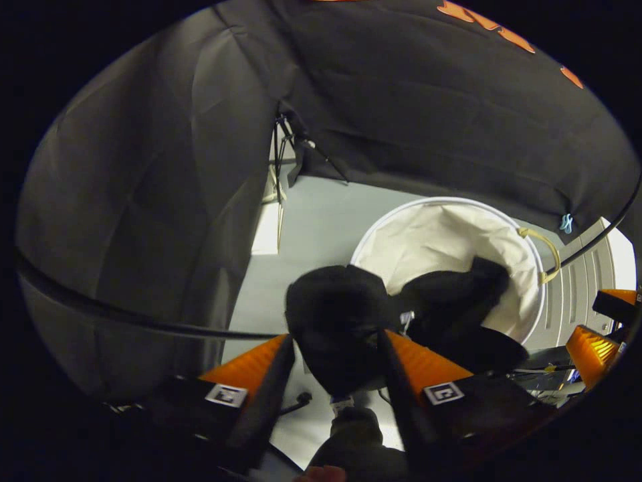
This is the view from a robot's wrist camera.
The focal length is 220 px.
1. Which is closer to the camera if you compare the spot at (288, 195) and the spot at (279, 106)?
The spot at (279, 106)
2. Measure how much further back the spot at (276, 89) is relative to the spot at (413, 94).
8 centimeters
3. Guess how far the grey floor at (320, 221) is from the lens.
89 centimeters
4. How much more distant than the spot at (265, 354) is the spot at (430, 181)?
77 centimeters
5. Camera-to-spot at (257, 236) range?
86 centimeters
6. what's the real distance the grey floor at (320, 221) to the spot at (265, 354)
79 centimeters
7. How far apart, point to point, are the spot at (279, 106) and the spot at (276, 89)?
8 centimeters
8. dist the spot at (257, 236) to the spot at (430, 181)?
84 centimeters
